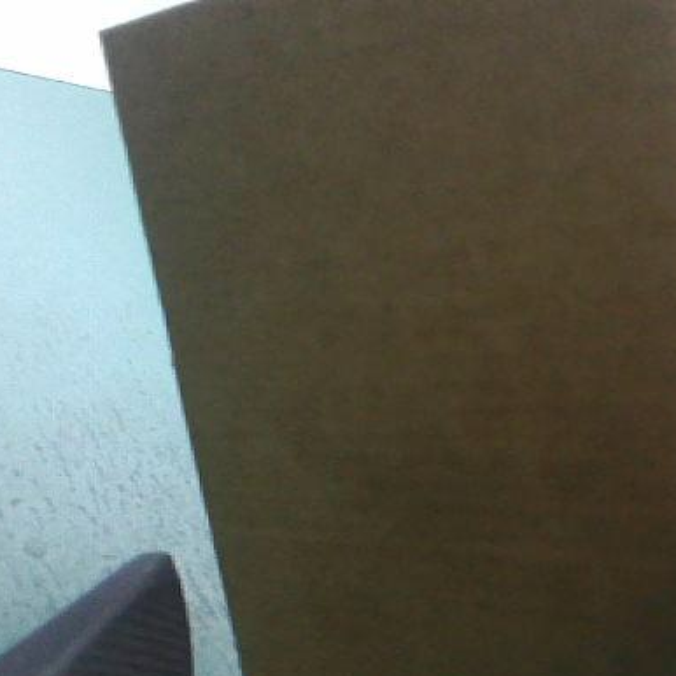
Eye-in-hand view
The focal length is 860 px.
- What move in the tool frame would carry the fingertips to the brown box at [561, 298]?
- 1.3 centimetres to the right; 4.0 centimetres up; 1.4 centimetres forward
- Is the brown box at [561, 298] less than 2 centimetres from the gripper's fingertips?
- no
